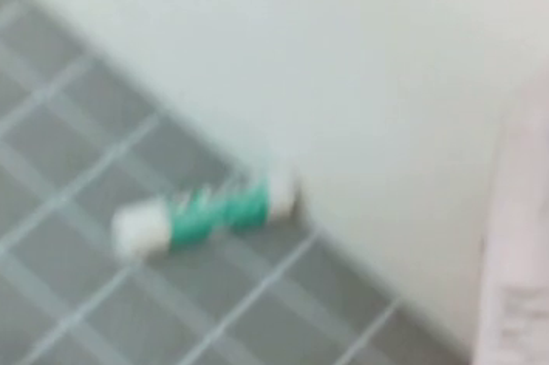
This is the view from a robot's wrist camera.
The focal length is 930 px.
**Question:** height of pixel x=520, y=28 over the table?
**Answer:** 14.5 cm

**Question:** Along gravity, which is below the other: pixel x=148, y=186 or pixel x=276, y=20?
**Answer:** pixel x=148, y=186

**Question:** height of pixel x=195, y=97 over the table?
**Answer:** 2.6 cm

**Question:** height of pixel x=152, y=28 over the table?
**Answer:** 4.7 cm

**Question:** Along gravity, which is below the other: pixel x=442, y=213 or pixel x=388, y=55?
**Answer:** pixel x=442, y=213

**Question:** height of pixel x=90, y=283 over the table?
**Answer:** 0.0 cm

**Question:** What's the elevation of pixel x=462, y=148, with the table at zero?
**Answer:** 8.9 cm

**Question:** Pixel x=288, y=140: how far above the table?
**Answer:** 3.9 cm

